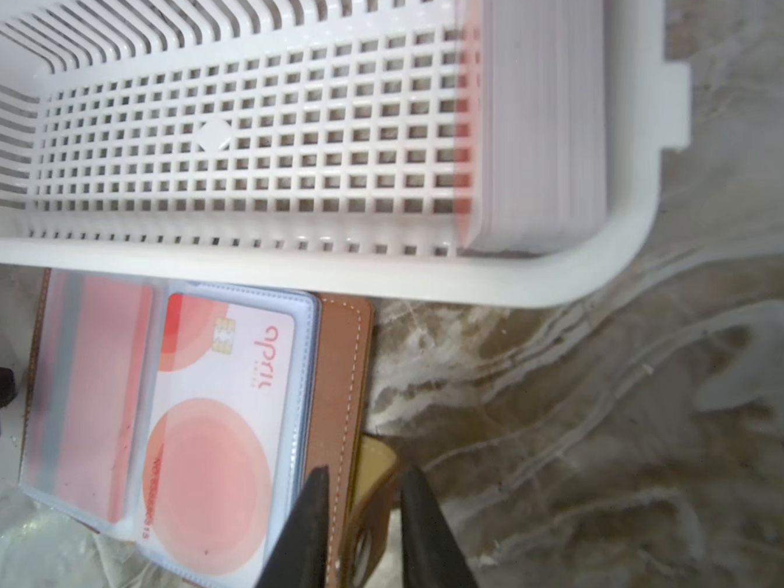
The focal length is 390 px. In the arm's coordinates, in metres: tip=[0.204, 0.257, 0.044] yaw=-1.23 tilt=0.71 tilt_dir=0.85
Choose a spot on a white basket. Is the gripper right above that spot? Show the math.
White basket: pixel (172, 111)
Spot straight below the gripper: (396, 453)
Gap right in the image ≈ -0.096 m
Gap up in the image ≈ 0.122 m
Image right, in the arm's axes = (cos(yaw), sin(yaw)) = (cos(-1.23), sin(-1.23)) = (0.334, -0.942)
Image up, in the arm's axes = (-sin(yaw), cos(yaw)) = (0.942, 0.334)
Move = gap right × image right + gap up × image up = -0.096 × (0.334, -0.942) + 0.122 × (0.942, 0.334) = (0.083, 0.131) m
New position = tip + move = (0.204, 0.257) + (0.083, 0.131) = (0.287, 0.388) m
Distance to move = √(0.083² + 0.131²) = 0.155 m
Lined up (within 0.02 m)? 0.155 ≥ 0.02, so no
